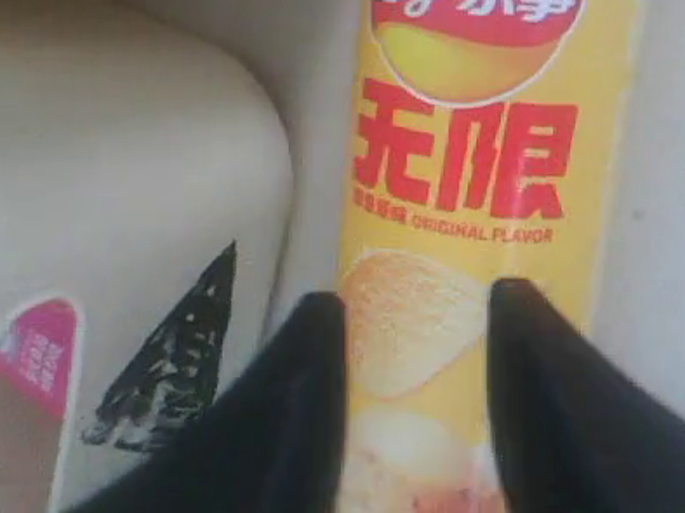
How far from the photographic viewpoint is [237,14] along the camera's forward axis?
0.288 m

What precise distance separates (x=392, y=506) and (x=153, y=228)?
0.291ft

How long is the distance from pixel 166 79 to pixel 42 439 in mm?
95

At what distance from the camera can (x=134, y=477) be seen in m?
0.081

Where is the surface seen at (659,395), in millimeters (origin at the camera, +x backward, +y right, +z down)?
(-236, 88, 38)

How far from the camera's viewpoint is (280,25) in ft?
0.921

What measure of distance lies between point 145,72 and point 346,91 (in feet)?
0.236

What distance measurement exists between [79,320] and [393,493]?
84 millimetres

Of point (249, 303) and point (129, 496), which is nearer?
point (129, 496)

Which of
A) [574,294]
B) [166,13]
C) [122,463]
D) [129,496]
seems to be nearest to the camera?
[129,496]

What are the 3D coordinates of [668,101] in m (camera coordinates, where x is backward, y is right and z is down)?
(-0.218, 0.086, -0.041)

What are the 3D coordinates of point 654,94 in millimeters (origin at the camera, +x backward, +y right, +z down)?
(-220, 83, -43)

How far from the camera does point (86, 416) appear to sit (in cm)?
23.0

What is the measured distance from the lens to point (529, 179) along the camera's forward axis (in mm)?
178

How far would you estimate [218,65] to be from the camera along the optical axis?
247 millimetres

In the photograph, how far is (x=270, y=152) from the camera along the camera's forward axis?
257 mm

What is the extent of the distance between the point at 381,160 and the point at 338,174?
0.303 ft

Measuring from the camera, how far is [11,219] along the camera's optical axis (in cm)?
17.9

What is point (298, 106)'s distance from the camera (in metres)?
0.282

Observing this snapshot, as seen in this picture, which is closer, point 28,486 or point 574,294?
point 574,294

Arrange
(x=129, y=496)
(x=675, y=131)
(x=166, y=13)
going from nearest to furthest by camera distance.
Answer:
(x=129, y=496) → (x=675, y=131) → (x=166, y=13)

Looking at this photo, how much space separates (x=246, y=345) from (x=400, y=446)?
10.4cm

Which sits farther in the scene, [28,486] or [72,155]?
[28,486]
